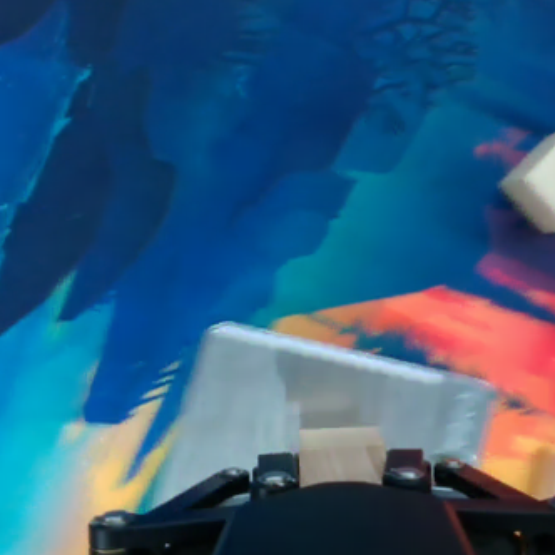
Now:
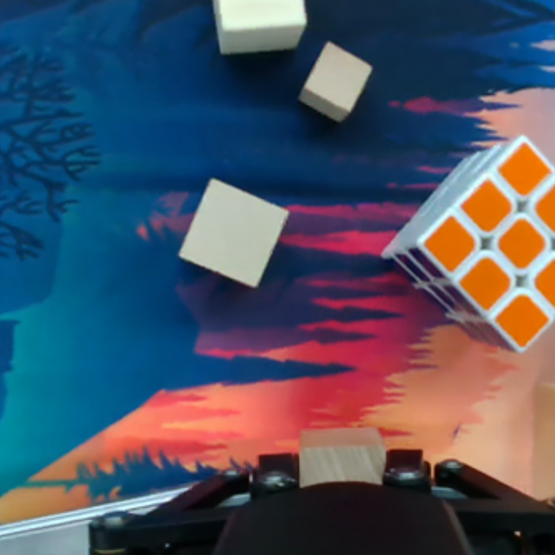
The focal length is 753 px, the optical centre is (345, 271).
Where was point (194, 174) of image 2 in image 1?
[539, 120]
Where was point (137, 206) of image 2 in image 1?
[484, 128]
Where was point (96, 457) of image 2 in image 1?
[370, 318]
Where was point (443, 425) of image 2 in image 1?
out of view
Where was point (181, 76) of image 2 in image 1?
out of view
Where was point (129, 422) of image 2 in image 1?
[406, 300]
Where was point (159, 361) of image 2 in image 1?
[450, 261]
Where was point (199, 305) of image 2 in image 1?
[499, 229]
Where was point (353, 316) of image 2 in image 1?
out of view
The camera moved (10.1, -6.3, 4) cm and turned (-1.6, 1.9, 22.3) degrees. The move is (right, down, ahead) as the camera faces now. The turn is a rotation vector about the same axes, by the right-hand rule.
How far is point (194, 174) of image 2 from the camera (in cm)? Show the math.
Same point in image 1: (539, 120)
Lens distortion: small
Corrected for the turn = (539, 120) rotated by (1.6, -1.9, -22.3) degrees = (439, 42)
Disparity in x = 439 - 194 = 245 px
Pixels from centre = 439 - 345 = 94 px
Depth = (focal length * move right - pixels from centre * move ahead) / disparity = (753 * 10.1 - 94 * 4) / 245 = (7605.3 - 376) / 245 = 7229.3 / 245 = 29.5 cm
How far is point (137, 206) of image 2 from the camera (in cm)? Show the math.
Same point in image 1: (484, 128)
Lens distortion: small
Corrected for the turn = (484, 128) rotated by (1.6, -1.9, -22.3) degrees = (391, 70)
Disparity in x = 391 - 137 = 254 px
Pixels from centre = 391 - 345 = 46 px
Depth = (focal length * move right - pixels from centre * move ahead) / disparity = (753 * 10.1 - 46 * 4) / 254 = (7605.3 - 184) / 254 = 7421.3 / 254 = 29.2 cm
